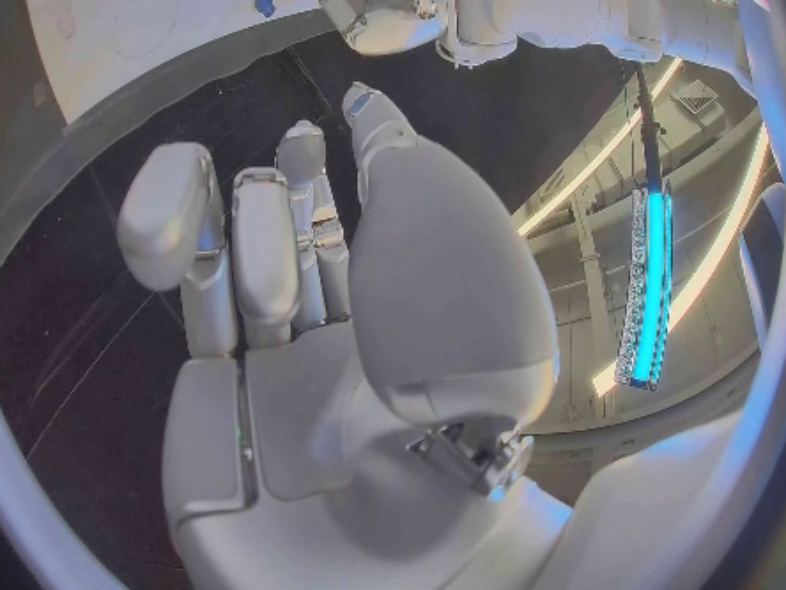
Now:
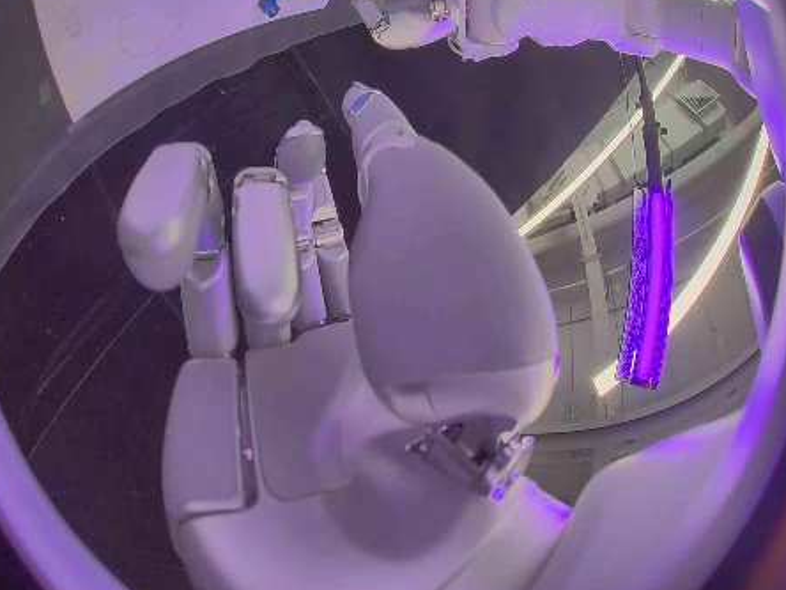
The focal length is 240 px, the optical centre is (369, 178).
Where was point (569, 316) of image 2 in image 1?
[568, 316]
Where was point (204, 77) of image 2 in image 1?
[200, 77]
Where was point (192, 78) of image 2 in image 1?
[188, 79]
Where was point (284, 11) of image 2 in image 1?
[280, 11]
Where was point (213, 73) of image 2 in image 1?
[209, 74]
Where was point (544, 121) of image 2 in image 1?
[543, 121]
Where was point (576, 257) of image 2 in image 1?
[575, 258]
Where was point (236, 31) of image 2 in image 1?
[232, 31]
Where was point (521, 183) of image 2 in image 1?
[520, 183]
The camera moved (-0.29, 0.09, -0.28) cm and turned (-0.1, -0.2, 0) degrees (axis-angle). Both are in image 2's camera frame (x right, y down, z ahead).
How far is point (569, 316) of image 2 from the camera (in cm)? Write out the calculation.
In image 1: (568, 316)
Lens distortion: too large to triangulate
Estimated depth ~ 175.9 cm
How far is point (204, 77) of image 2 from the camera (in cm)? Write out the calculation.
In image 1: (200, 77)
Lens distortion: too large to triangulate
Estimated depth ~ 27.2 cm
